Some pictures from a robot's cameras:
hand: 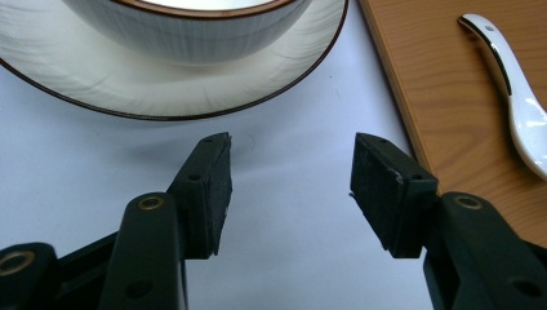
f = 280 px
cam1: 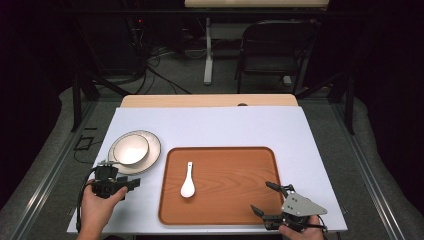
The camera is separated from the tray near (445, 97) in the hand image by 17.5 centimeters.
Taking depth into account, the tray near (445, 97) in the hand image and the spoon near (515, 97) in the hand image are 4.2 centimeters apart.
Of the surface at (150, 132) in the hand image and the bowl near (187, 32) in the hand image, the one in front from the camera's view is the bowl near (187, 32) in the hand image.
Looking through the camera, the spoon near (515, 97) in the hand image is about 17.3 centimeters away.
